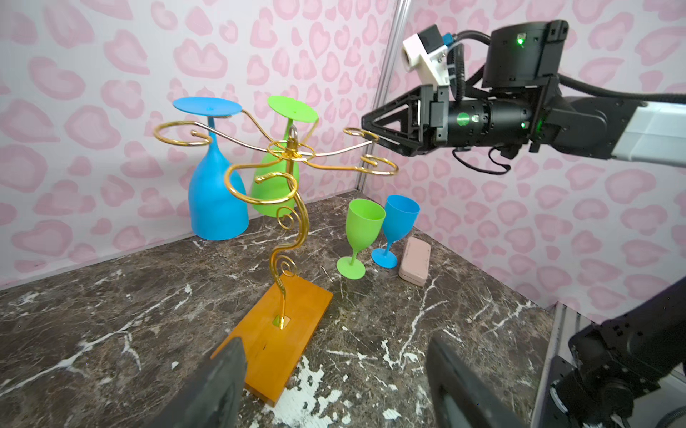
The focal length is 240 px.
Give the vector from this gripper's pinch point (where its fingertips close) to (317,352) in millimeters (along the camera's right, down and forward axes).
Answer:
(-29, 179, 332)

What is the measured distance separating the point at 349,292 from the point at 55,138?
59.9cm

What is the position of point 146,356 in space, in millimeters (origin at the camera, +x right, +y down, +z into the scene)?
(-290, 207, 373)

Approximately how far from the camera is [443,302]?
577 millimetres

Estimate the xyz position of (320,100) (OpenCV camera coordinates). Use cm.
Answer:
(-4.1, -32.7, 73.6)

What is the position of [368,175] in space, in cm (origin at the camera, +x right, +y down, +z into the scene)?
(14.8, -15.6, 103.5)

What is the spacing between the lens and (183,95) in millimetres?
502

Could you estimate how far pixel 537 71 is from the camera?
27.0cm

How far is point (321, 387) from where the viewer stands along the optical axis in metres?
0.381

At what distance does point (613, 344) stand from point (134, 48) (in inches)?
35.08

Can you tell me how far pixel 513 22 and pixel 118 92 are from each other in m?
0.899

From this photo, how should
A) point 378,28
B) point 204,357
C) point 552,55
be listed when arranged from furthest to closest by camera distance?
1. point 378,28
2. point 204,357
3. point 552,55

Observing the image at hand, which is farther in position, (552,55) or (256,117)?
(256,117)

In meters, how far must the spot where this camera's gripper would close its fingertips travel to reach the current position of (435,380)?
0.038

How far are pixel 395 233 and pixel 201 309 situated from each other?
442 mm

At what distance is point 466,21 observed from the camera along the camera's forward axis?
674 millimetres

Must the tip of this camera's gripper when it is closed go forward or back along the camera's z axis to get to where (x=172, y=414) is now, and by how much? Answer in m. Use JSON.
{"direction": "back", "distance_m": 0.034}

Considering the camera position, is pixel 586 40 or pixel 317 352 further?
pixel 586 40

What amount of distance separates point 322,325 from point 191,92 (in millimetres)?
527

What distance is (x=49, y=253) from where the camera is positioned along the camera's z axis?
463 millimetres

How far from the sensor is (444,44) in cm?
30.9

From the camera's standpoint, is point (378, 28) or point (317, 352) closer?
point (317, 352)

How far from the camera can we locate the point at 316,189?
0.896m

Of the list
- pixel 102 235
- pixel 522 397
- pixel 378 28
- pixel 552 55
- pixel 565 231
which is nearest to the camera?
pixel 552 55

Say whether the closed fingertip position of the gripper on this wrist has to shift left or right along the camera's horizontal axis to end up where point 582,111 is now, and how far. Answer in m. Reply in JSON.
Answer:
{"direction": "right", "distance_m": 0.265}

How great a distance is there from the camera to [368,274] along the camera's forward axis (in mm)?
608

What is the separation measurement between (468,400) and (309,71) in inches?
29.34
